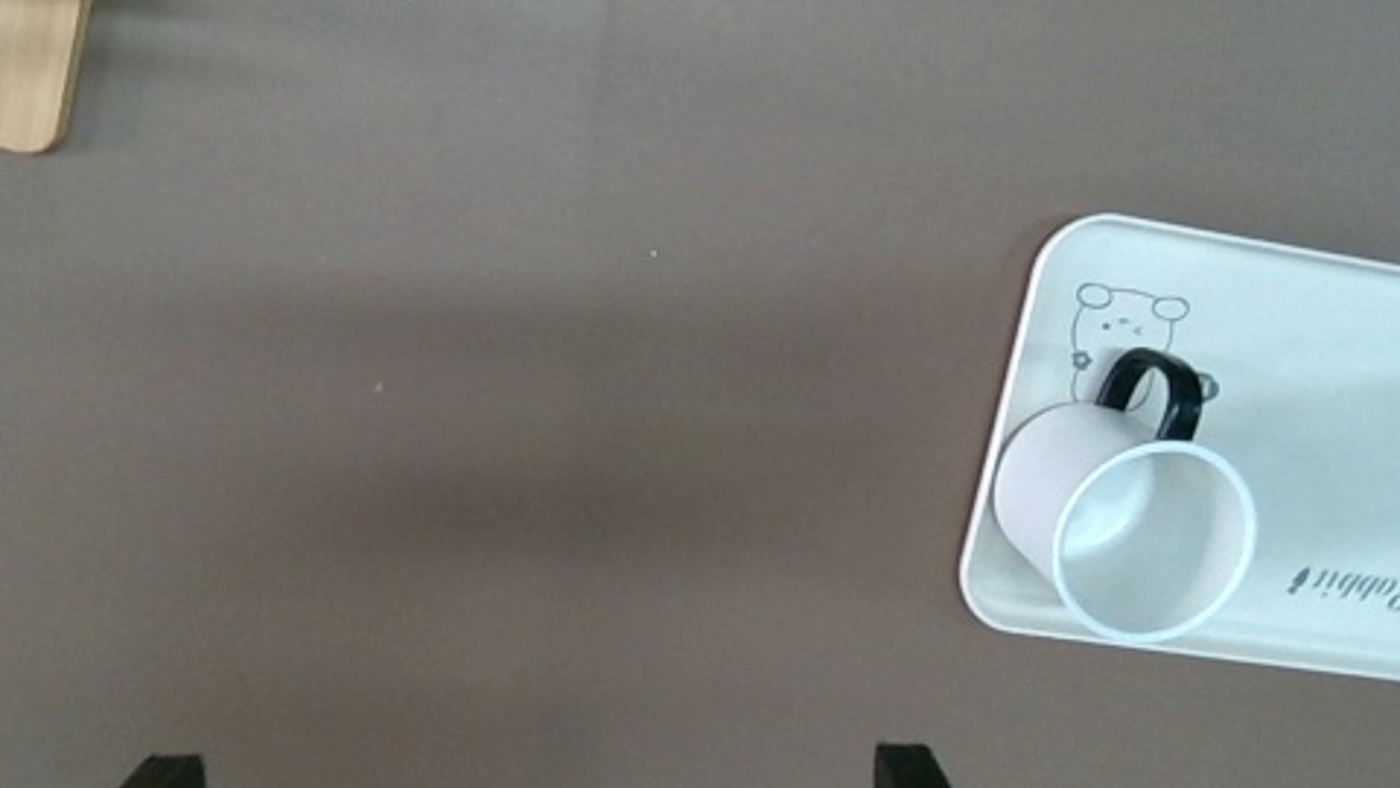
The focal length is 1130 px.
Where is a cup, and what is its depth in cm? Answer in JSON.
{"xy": [1138, 523], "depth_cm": 57.9}
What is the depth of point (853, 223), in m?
0.541
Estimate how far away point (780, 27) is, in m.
0.519
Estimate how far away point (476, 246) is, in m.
0.529
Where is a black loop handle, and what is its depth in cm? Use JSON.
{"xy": [1124, 377], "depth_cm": 55.9}
